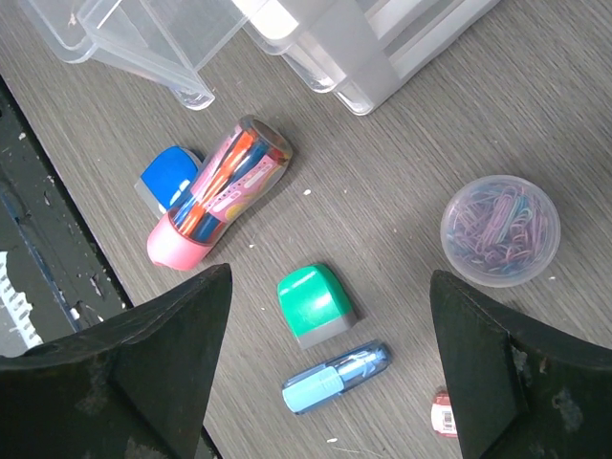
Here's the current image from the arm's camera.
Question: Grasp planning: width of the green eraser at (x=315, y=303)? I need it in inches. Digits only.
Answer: 1.8

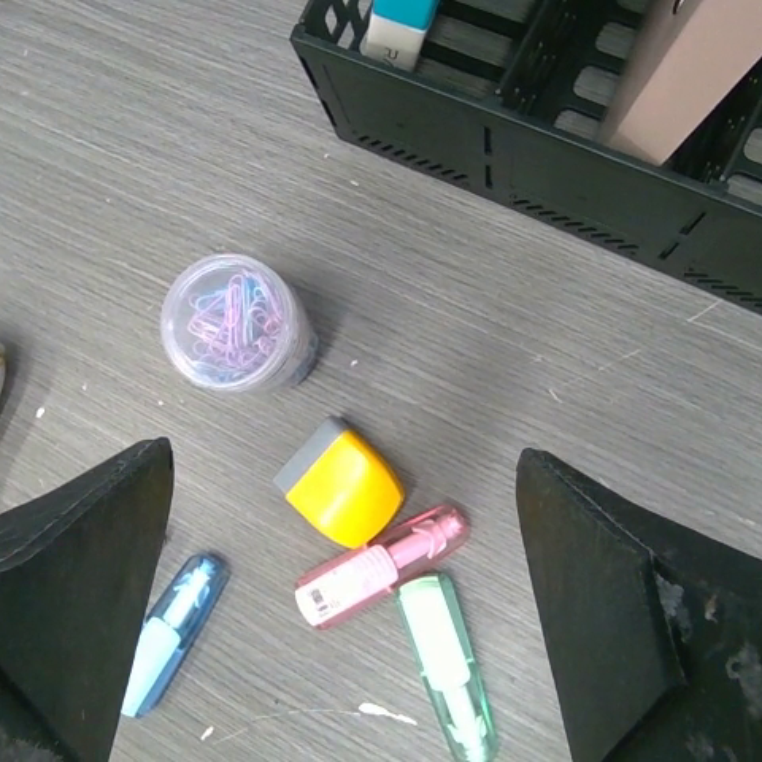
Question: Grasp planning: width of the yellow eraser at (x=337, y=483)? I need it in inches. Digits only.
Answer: 2.1

